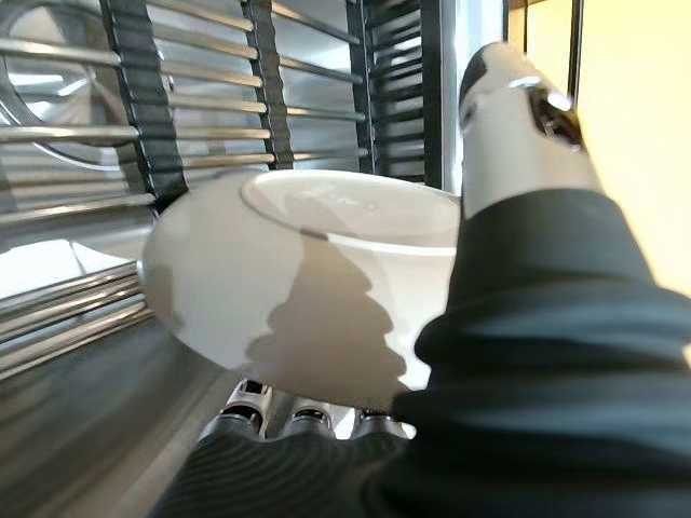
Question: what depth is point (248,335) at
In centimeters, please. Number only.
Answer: 8.8

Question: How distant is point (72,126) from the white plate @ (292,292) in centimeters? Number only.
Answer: 12.8

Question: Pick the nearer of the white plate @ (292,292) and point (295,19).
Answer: white plate @ (292,292)

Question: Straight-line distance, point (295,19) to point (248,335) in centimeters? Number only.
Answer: 23.6

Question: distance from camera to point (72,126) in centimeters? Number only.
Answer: 13.7

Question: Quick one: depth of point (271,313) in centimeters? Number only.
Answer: 8.7

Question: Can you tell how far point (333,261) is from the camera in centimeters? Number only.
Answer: 9.0

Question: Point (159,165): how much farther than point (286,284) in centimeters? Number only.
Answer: 7.9

